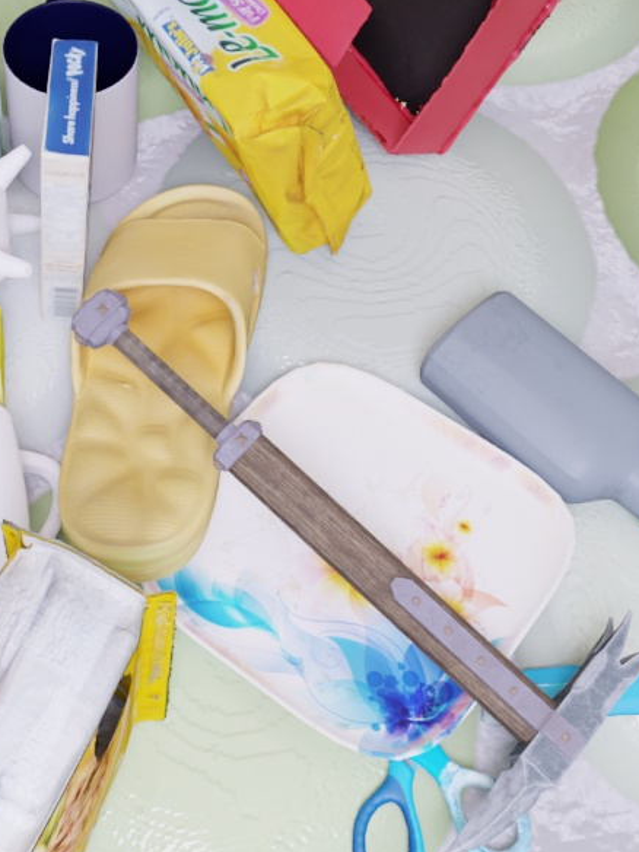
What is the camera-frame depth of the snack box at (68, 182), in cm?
73.8
